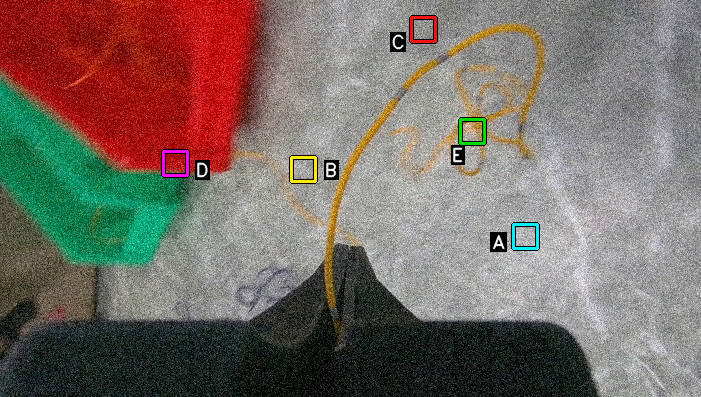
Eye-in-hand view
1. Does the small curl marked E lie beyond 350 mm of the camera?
no
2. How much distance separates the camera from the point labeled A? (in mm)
216 mm
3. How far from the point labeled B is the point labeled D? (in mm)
85 mm
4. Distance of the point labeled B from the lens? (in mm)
282 mm
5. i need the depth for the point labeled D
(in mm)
265 mm
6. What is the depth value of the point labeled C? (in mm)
199 mm
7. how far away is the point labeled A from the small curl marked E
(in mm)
66 mm
